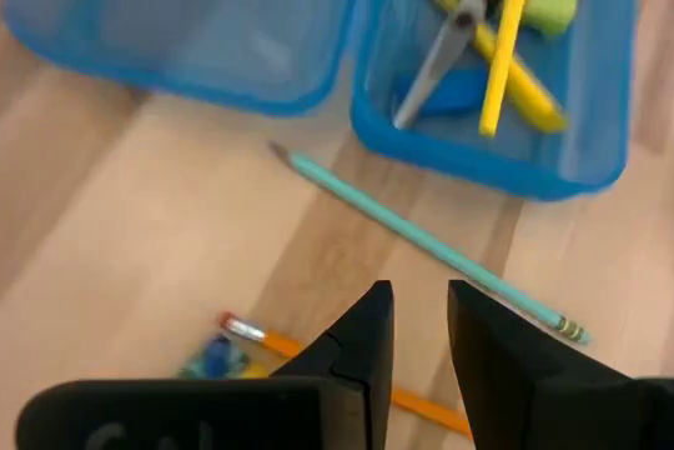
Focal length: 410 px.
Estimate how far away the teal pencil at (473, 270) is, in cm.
21.9
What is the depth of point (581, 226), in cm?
23.8
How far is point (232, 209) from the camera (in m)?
0.189
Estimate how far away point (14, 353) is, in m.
0.158
